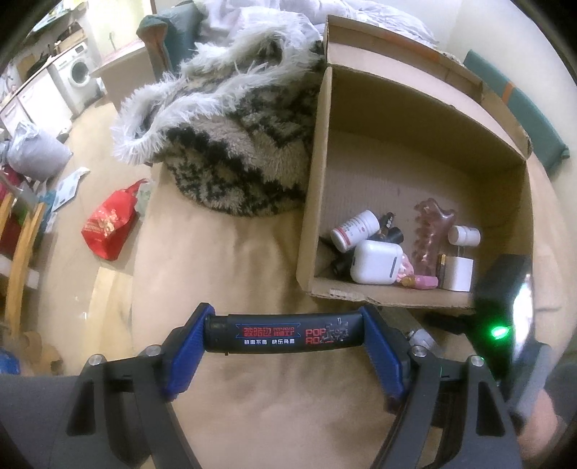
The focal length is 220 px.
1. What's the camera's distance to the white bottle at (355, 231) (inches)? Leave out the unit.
8.2
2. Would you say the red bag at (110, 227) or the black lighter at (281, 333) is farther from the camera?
red bag
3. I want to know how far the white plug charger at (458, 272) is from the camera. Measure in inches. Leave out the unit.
8.2
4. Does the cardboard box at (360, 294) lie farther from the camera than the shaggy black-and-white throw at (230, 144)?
Nope
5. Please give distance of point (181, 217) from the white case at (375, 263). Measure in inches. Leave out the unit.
8.7
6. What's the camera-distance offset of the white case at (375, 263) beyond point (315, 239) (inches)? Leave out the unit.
2.5
